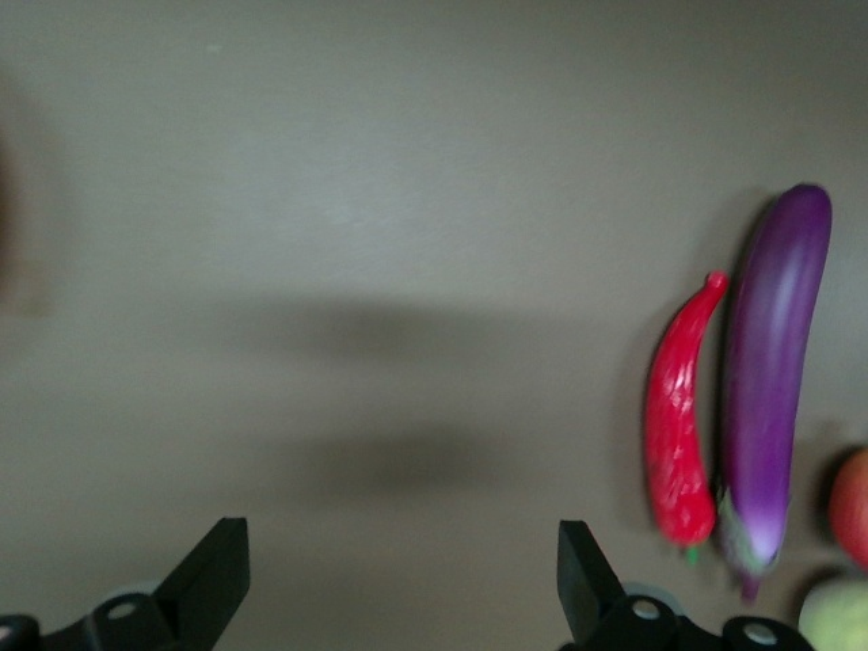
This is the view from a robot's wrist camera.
Looking through the camera, the eggplant near (781, 271) is about 27.8 cm away.
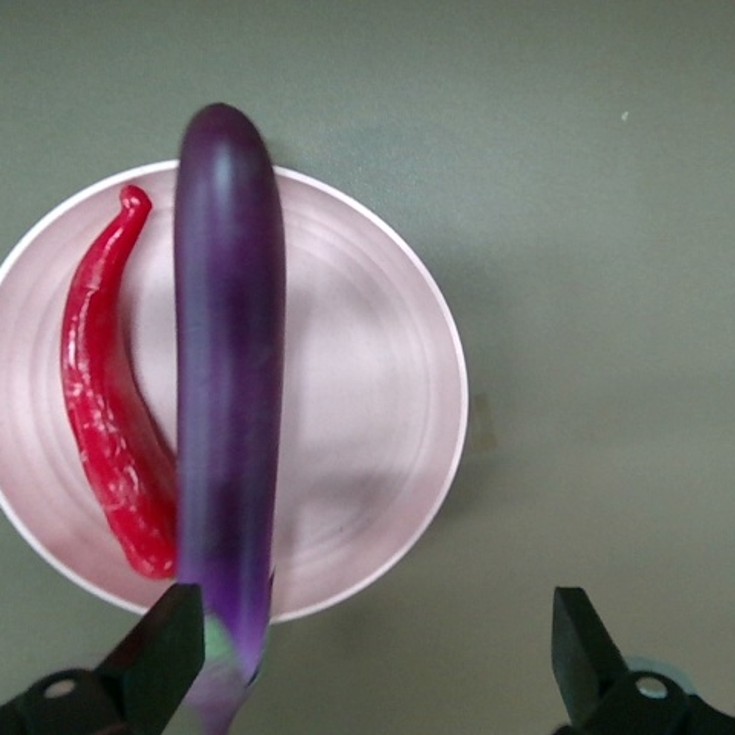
Looking through the camera, the eggplant near (231, 279) is about 19.4 cm away.
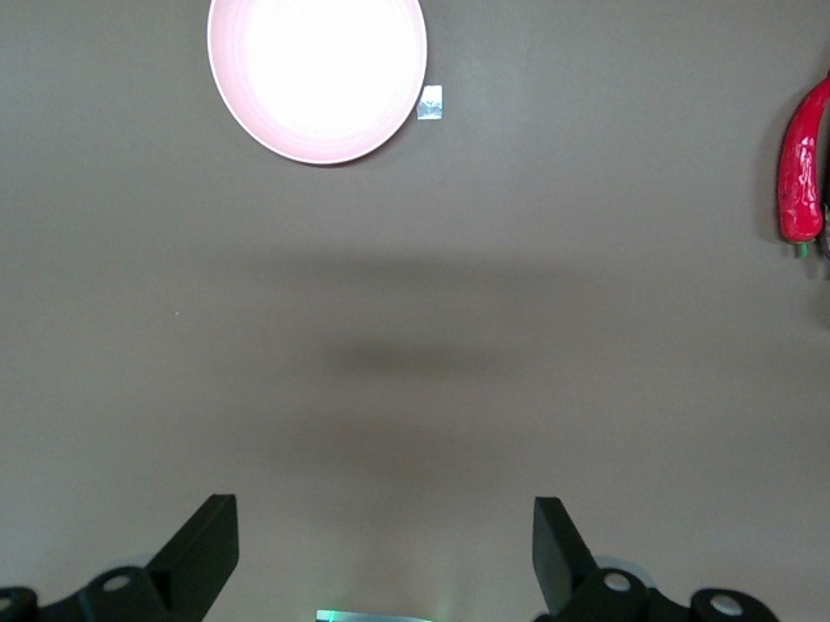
Looking through the camera, the pink plate near (320, 77) is about 47.0 cm away.
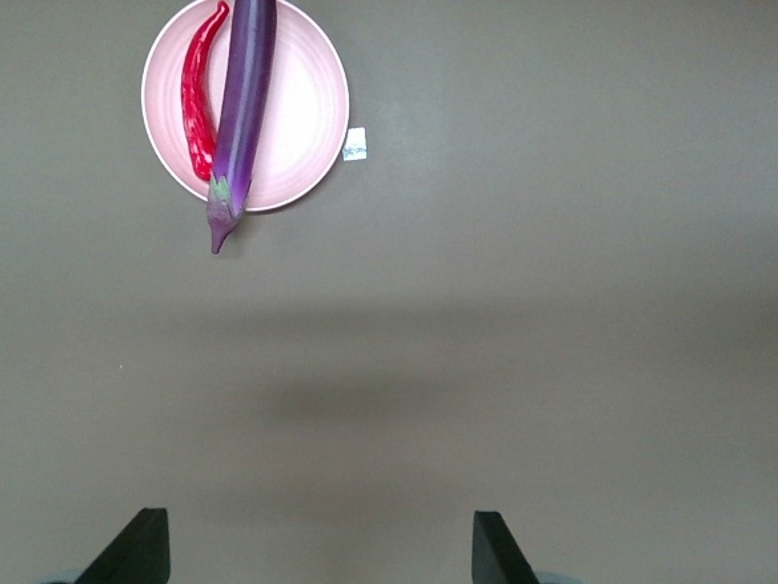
Looking through the camera, the pink plate near (305, 123) is about 51.0 cm away.
